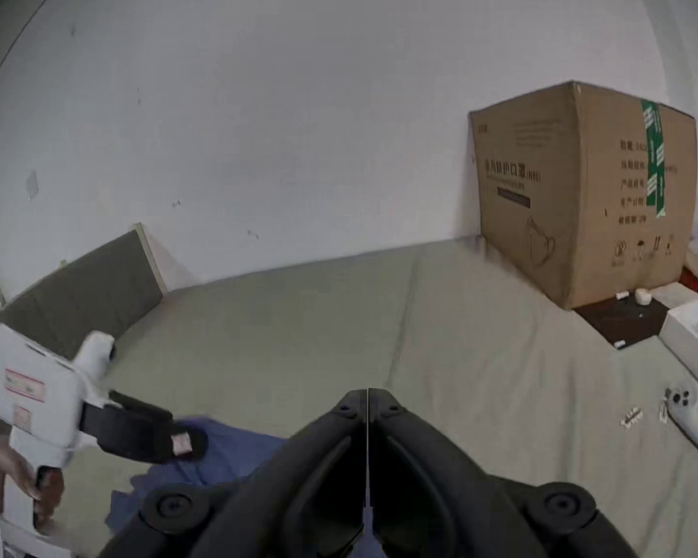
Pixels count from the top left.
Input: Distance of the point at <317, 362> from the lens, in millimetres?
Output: Approx. 548mm
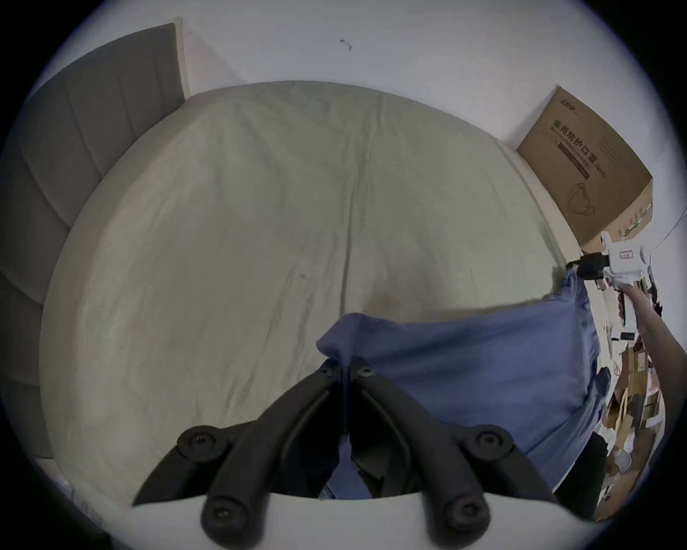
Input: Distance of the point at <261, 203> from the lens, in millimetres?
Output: Approx. 200mm
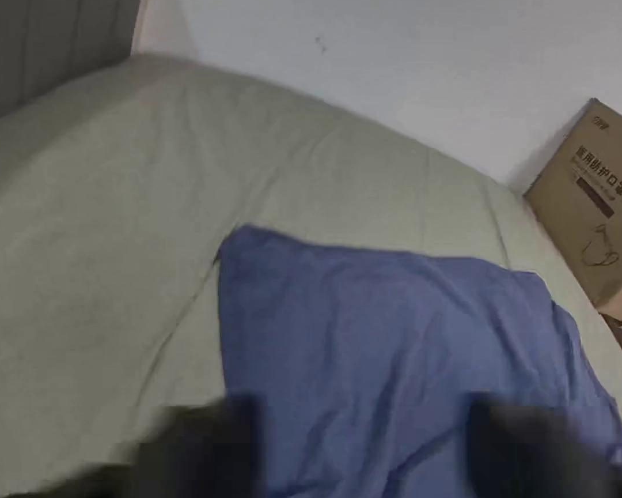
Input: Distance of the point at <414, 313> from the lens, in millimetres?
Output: Approx. 418mm
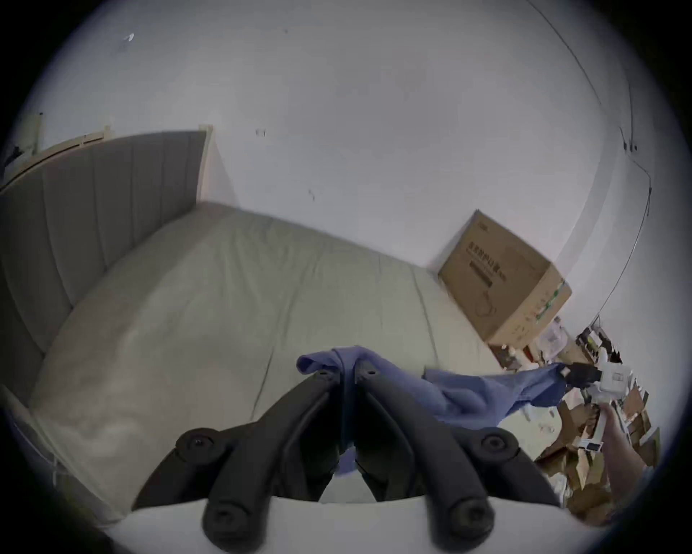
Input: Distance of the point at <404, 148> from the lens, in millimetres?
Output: Approx. 846mm
